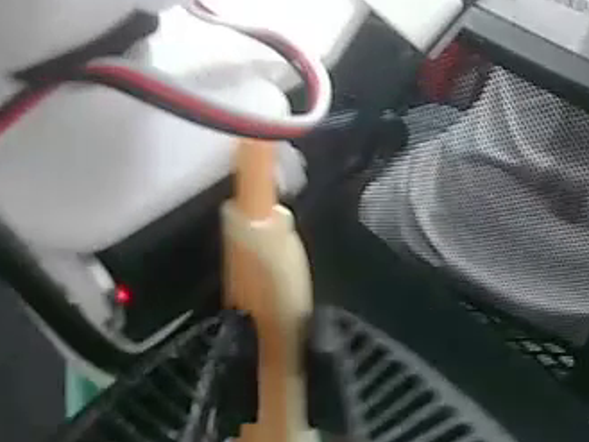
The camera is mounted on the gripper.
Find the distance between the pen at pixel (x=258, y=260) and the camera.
13.2 centimeters from the camera.
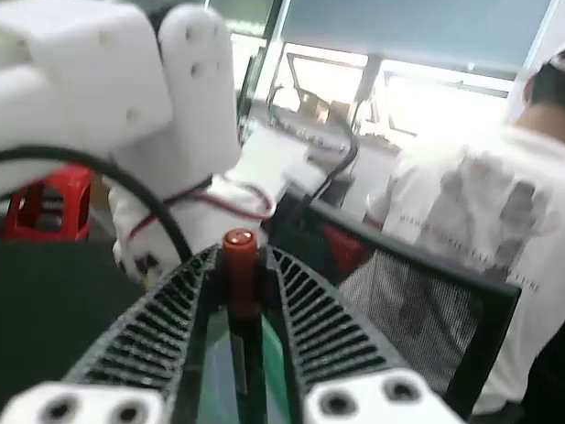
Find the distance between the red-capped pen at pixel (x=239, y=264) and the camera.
12.9 centimeters from the camera.
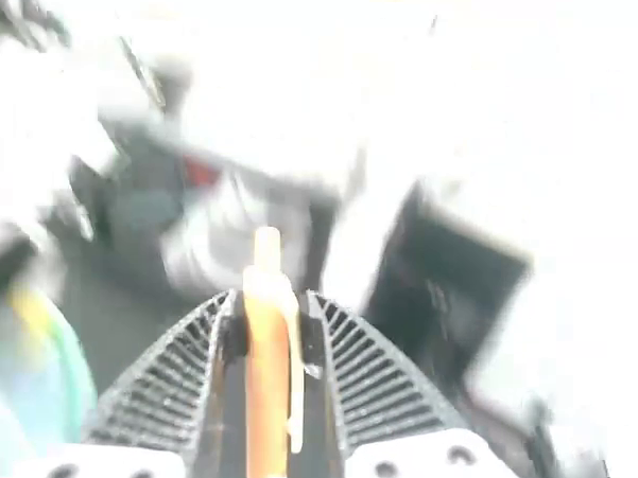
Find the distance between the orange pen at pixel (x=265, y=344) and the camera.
12.8 centimeters from the camera.
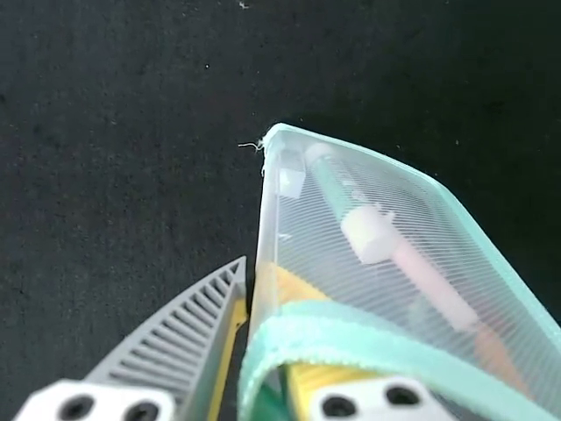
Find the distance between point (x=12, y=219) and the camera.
27.1 centimeters from the camera.
